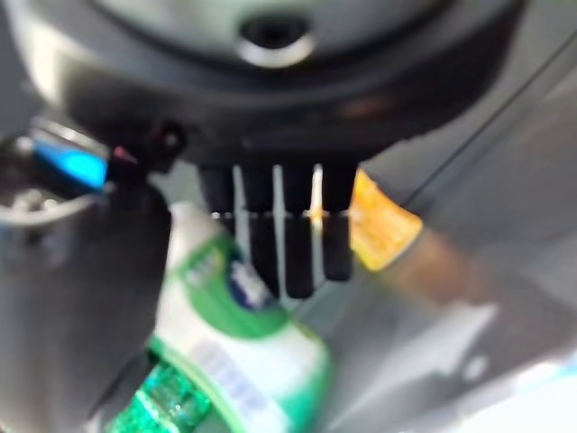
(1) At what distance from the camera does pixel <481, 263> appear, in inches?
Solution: 3.3 in
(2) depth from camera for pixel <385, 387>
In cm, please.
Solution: 7.6 cm
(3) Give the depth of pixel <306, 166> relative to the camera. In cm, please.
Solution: 8.8 cm
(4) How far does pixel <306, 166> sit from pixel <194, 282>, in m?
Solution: 0.051 m
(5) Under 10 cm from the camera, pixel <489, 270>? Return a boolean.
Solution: True
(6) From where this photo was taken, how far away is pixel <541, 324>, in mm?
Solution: 51 mm
